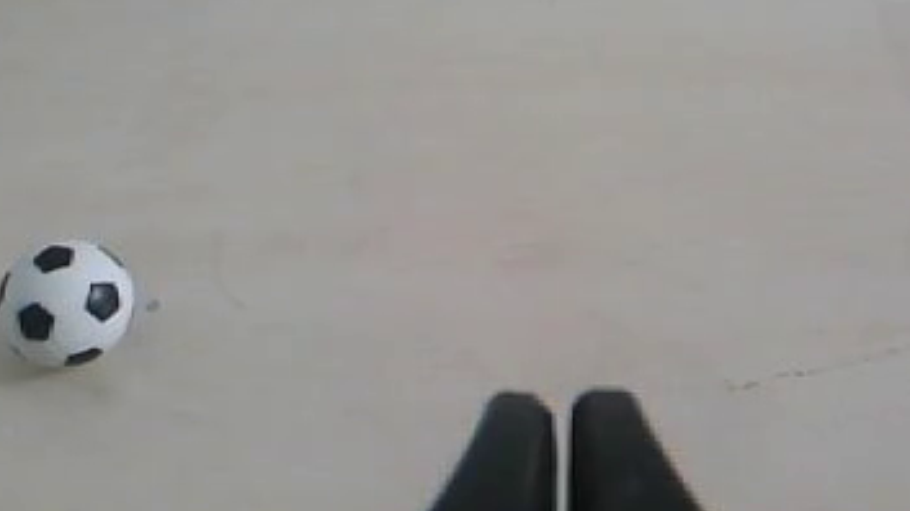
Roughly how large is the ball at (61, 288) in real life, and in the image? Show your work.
Actual size ≈ 3.5 cm
Edge pixels: (42, 244), (92, 359)
Apparent size = √((92 - 42)² + (359 - 244)²) = 125 px
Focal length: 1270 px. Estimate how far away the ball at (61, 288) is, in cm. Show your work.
Depth = focal length × actual size / apparent size = 1270 × 3.5 / 125 = 35.6 cm
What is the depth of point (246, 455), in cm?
33.5
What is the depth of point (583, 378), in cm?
35.0
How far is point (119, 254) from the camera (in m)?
0.400
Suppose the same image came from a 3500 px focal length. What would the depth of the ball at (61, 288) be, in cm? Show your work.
Depth = focal length × actual size / apparent size = 3500 × 3.5 / 125 = 98.0 cm
